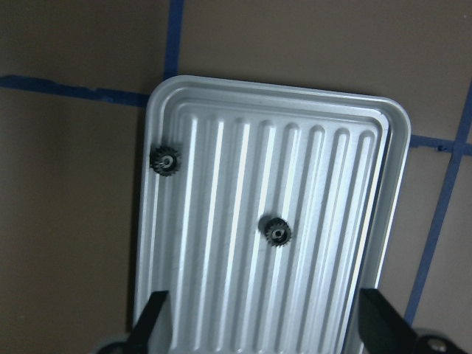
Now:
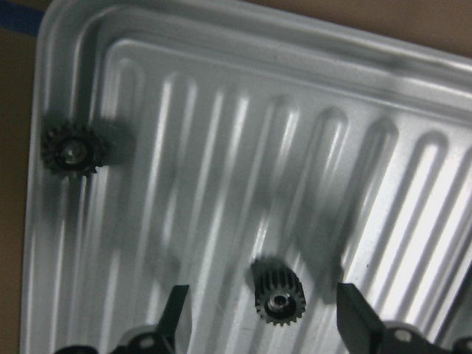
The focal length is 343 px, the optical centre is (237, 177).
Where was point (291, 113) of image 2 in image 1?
[271, 128]
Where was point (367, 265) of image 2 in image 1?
[321, 203]
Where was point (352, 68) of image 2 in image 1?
[297, 103]
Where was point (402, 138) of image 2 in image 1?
[327, 133]
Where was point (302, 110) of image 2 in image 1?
[276, 126]
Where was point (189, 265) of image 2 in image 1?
[227, 217]
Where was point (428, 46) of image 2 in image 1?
[331, 88]
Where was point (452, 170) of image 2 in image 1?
[354, 146]
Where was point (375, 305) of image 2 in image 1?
[328, 223]
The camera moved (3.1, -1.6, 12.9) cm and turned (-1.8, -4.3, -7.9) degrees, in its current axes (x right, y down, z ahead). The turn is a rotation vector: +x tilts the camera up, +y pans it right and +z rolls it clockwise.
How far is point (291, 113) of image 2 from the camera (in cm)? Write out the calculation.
In image 1: (271, 128)
Lens distortion: small
With the camera's turn undone = (271, 128) rotated by (1.8, 4.3, 7.9) degrees = (305, 123)
Shift in x = 305 − 291 = 14 px
Pixels from centre = 305 − 237 = 68 px
Depth = (focal length × move right − pixels from centre × move ahead) / shift = (343 × 3.1 − 68 × 12.9) / 14 = (1063.3 − 877.2) / 14 = 186.1 / 14 = 13.3 cm
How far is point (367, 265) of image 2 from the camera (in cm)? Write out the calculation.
In image 1: (321, 203)
Lens distortion: small
With the camera's turn undone = (321, 203) rotated by (1.8, 4.3, 7.9) degrees = (345, 206)
Shift in y = 206 − 265 = -59 px
Pixels from centre = 206 − 177 = 29 px
Depth = (focal length × move down − pixels from centre × move ahead) / shift = (343 × (-1.6) − 29 × 12.9) / (-59) = (-548.8 − 374.1) / (-59) = -922.9 / (-59) = 15.6 cm
